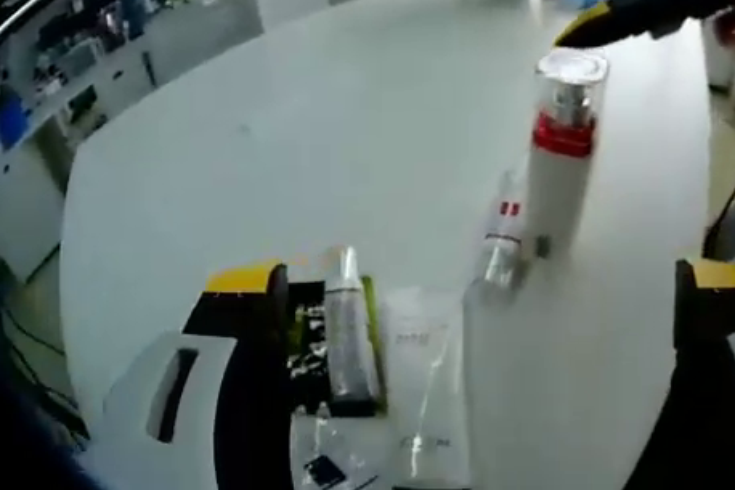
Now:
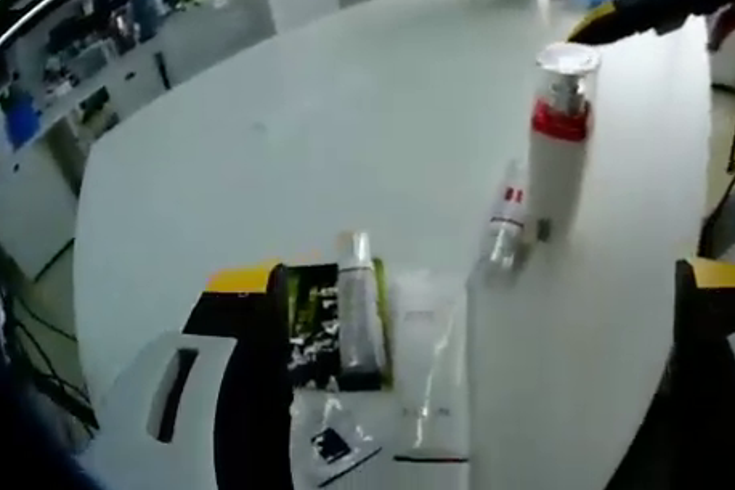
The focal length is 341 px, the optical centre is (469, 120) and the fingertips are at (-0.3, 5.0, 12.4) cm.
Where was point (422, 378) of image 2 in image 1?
[416, 405]
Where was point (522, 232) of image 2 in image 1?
[519, 248]
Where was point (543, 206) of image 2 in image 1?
[542, 221]
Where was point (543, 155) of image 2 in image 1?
[543, 169]
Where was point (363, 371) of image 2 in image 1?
[355, 399]
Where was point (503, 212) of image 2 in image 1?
[498, 229]
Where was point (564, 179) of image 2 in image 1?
[565, 194]
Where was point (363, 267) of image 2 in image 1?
[350, 288]
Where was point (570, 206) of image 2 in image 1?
[572, 222]
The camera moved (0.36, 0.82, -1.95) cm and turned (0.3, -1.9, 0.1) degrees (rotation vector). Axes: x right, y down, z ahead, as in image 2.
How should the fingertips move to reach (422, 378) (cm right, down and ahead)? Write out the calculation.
In image 1: (416, 405)
Lens distortion: too large to triangulate
Estimated depth ≈ 18.1 cm
Right of the camera ≈ -3.2 cm
Down from the camera ≈ 17.4 cm
From the fingertips = (right, down, depth) - fingertips = (-3.2, 17.4, 18.1) - (-0.3, 5.0, 12.4) = (-2.9, 12.4, 5.7) cm
Would the fingertips close on that exact spot? no
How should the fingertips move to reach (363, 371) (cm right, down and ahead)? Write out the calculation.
In image 1: (355, 399)
Lens distortion: too large to triangulate
Estimated depth ≈ 16.4 cm
Right of the camera ≈ -6.7 cm
Down from the camera ≈ 15.8 cm
From the fingertips = (right, down, depth) - fingertips = (-6.7, 15.8, 16.4) - (-0.3, 5.0, 12.4) = (-6.4, 10.8, 4.0) cm
Would the fingertips close on that exact spot? no
